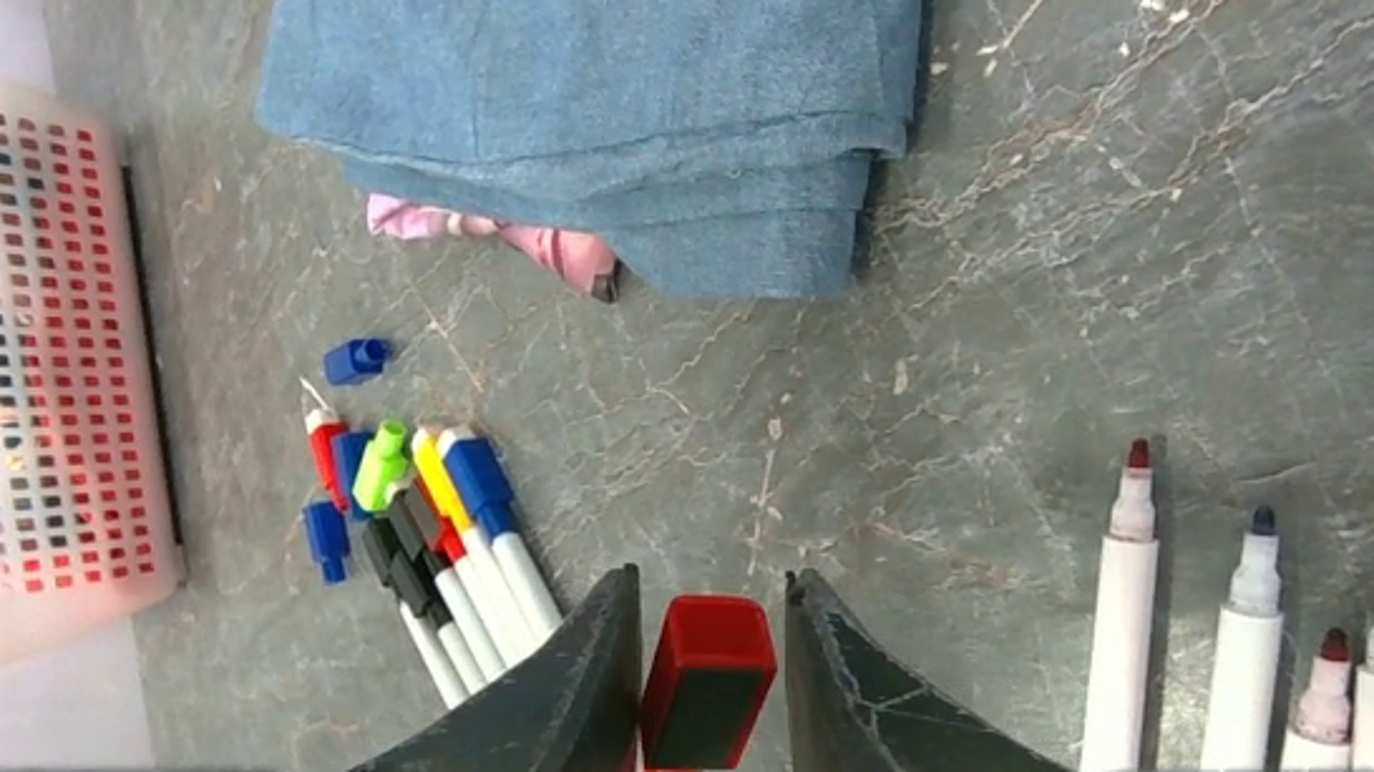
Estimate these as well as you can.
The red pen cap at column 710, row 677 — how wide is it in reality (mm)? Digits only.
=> 15
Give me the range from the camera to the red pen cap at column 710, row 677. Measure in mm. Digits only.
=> 121
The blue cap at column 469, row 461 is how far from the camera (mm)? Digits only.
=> 307
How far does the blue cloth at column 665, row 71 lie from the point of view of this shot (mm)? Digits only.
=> 194
